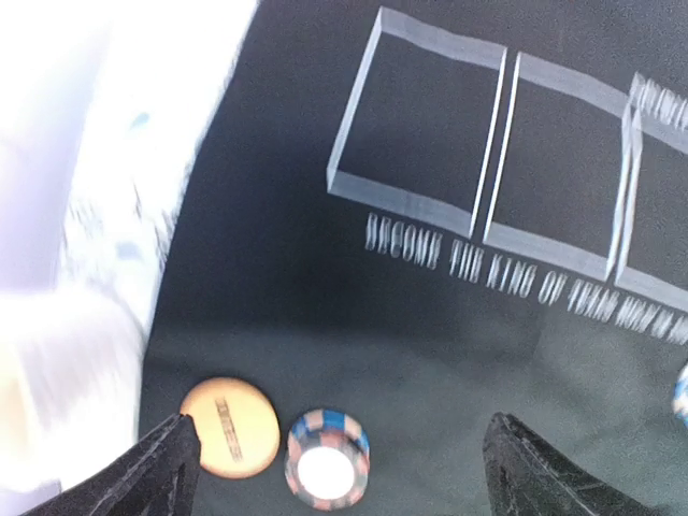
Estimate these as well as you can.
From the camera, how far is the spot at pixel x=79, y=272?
approx. 0.196 metres
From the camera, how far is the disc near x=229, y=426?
approx. 0.162 metres
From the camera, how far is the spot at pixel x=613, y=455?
approx. 0.143 metres
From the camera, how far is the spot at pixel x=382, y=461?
approx. 0.159 metres
